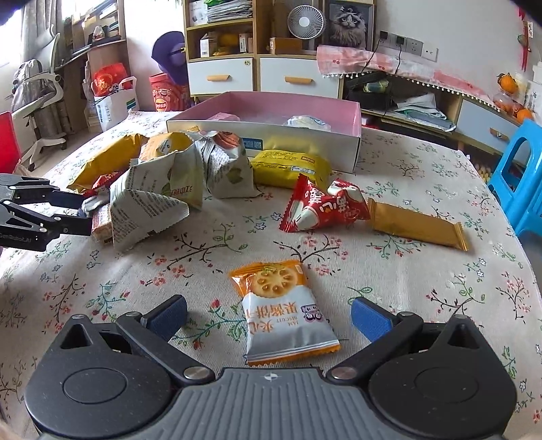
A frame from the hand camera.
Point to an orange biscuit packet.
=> <281, 311>
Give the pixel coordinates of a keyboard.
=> I'd need a view that shows the keyboard, and this one doesn't.
